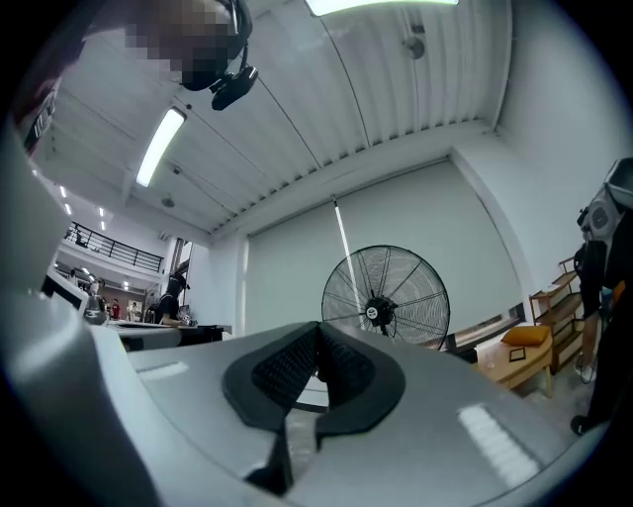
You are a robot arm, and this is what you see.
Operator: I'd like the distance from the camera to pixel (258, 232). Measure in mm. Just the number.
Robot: 2566
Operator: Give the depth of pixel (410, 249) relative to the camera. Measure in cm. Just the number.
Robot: 141.9
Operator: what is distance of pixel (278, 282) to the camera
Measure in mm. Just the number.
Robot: 2009
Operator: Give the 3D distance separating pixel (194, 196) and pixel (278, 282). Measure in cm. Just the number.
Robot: 192.7
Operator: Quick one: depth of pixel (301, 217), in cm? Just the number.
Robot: 223.2
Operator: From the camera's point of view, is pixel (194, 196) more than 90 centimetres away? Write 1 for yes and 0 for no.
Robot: 1
